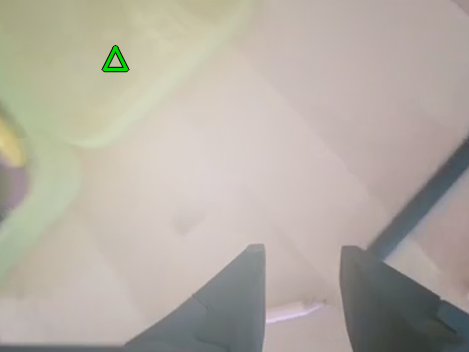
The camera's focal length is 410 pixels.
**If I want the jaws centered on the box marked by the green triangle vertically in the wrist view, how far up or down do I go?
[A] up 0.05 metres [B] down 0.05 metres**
A

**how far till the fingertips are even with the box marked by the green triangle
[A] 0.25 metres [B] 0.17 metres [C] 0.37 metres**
B

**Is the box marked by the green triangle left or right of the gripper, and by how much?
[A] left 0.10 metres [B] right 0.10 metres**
A

